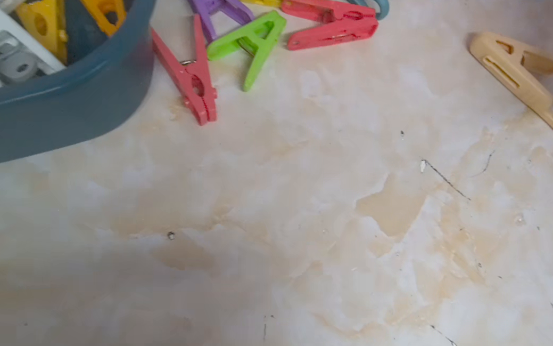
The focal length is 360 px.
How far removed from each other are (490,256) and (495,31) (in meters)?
0.144

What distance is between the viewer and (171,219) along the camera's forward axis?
17.4 centimetres

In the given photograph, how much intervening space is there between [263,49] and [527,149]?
17.3 centimetres

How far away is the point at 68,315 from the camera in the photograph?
0.500ft

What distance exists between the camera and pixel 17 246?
15.7 centimetres

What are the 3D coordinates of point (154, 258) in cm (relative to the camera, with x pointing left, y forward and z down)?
(5.8, 16.7, 3.8)

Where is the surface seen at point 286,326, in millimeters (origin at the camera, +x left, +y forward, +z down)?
(-5, 168, 70)

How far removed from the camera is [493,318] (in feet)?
0.620

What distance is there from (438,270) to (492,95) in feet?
0.377

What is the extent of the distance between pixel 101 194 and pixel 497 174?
22.2cm

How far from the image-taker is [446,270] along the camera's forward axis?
0.630 feet

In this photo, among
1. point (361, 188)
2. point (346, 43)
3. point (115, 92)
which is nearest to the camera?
point (115, 92)

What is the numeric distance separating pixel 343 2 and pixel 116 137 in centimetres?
14.6

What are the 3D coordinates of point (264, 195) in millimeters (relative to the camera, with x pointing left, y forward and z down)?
(6, 186, 12)

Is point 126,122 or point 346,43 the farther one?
point 346,43

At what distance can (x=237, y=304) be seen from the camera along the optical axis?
0.167 metres

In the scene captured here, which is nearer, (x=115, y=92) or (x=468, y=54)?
(x=115, y=92)

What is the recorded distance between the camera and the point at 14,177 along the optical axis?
0.166 meters

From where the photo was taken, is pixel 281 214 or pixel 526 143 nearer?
pixel 281 214

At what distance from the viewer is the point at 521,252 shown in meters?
0.204

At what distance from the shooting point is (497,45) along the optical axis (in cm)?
23.7

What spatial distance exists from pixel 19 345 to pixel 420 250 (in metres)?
0.197

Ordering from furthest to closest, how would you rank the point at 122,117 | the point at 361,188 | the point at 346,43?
the point at 346,43
the point at 361,188
the point at 122,117
